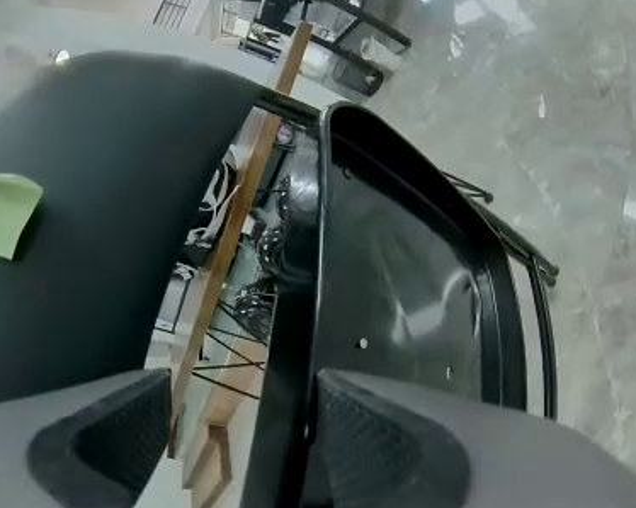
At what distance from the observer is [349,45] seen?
1.47m

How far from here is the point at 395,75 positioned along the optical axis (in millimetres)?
1407

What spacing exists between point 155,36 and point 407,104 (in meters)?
1.44

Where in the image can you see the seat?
(408,276)

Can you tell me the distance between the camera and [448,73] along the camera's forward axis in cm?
103.9

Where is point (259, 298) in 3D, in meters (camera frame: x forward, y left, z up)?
(1.547, 0.353, -0.277)

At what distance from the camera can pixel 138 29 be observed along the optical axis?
913mm

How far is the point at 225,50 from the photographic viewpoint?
3.780 feet

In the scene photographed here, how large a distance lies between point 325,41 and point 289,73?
5.191 feet

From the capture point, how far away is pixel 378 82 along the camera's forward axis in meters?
1.57

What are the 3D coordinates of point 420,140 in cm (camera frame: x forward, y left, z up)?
(114.3, -48.9, 50.7)

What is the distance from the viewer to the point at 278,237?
1436 millimetres

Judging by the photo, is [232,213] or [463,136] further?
[463,136]

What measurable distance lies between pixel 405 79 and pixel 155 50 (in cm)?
142.2

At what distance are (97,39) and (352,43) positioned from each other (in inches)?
62.46

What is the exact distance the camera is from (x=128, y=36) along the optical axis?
2.963 ft
